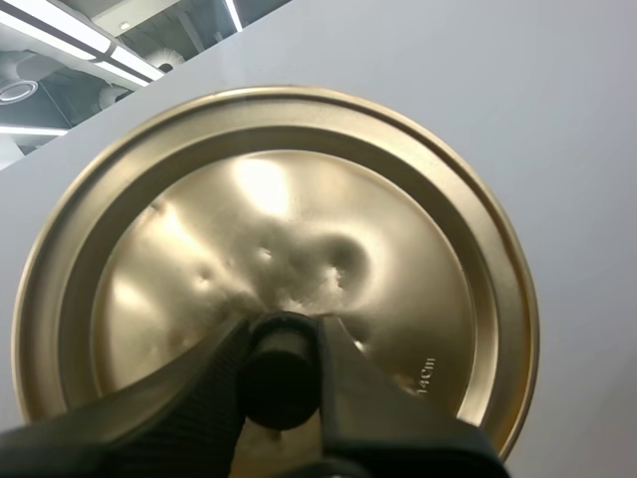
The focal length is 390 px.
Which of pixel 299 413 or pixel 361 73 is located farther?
pixel 361 73

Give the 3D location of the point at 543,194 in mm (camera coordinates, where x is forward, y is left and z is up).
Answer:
(390, -222, 44)

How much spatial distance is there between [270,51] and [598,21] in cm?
33.8

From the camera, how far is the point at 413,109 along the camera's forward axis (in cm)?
39.0

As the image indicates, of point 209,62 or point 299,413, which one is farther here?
point 209,62

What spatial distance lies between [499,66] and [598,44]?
10.4 cm

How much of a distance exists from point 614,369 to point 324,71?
453 mm

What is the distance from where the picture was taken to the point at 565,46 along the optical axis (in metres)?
0.39

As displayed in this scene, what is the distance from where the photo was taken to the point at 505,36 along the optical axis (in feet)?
1.29

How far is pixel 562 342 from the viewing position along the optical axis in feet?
1.37

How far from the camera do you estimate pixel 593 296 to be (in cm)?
40.9

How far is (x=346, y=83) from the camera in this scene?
395 millimetres

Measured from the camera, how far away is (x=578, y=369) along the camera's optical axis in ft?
1.39

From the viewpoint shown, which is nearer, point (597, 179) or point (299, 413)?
point (299, 413)

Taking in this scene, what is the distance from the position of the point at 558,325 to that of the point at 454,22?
1.112 feet

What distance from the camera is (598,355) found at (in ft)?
1.39

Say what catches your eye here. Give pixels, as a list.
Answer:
- round gold metal lid (300, 229)

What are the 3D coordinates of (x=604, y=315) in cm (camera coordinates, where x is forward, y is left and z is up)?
(41.5, -30.3, -8.4)
